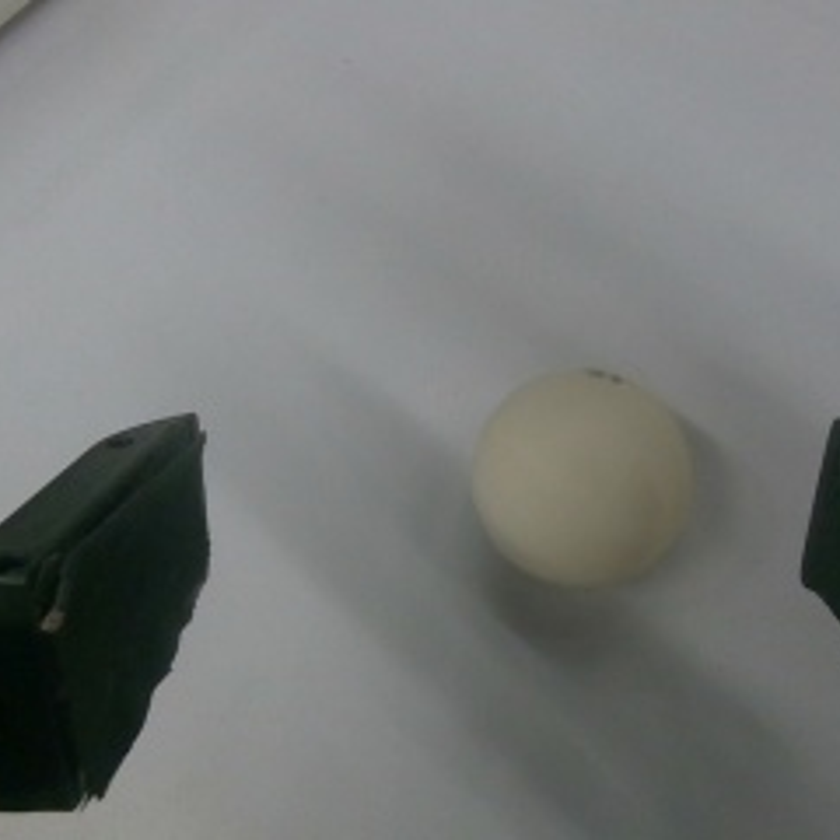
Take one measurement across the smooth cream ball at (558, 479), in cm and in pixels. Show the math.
Real span ≈ 3.8 cm
Opposite edges: (474, 479), (691, 479)
Apparent span = 691 - 474 = 217 px
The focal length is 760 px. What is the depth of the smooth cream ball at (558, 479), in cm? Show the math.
Distance = focal length * real span / apparent span = 760 * 3.8 / 217 = 13.3 cm
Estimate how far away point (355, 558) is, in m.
0.163
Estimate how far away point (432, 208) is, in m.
0.191
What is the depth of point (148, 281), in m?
0.193
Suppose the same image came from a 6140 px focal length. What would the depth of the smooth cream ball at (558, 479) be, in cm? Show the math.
Distance = focal length * real span / apparent span = 6140 * 3.8 / 217 = 107.5 cm
